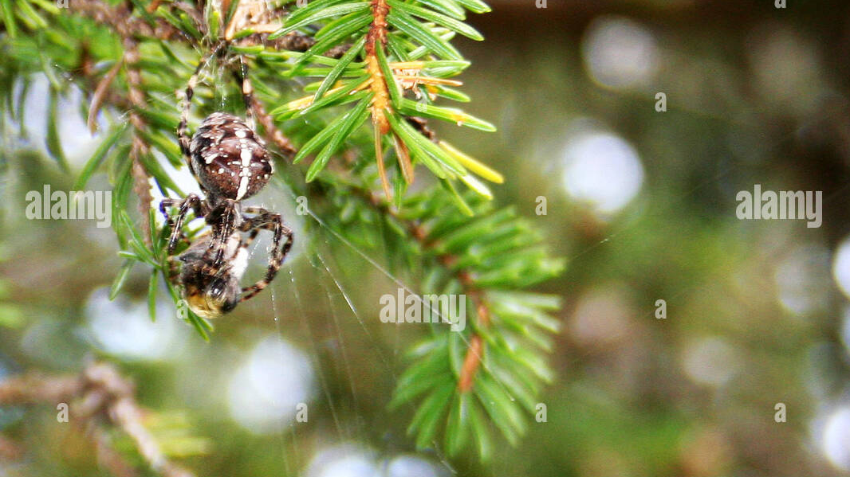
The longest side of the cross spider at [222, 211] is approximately 2.9cm.
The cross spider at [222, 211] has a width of 1.4cm.
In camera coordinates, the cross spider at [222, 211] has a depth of 11.8cm.
